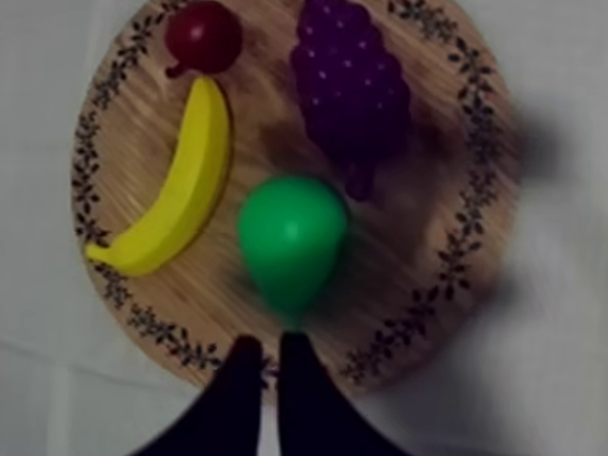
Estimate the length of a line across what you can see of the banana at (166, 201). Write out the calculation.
True size ~ 12.3 cm
Opposite edges: (121, 271), (226, 111)
Size in pixels = sqrt((226 - 121)**2 + (271 - 111)**2) = 191 px
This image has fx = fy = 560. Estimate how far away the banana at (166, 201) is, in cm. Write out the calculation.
Distance = focal length * true size / size in pixels = 560 * 12.3 / 191 = 36.1 cm
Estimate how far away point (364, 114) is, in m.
0.287
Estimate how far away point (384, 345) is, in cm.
32.1
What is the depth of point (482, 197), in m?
0.305
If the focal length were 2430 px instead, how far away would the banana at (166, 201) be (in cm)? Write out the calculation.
Distance = focal length * true size / size in pixels = 2430 * 12.3 / 191 = 156.5 cm
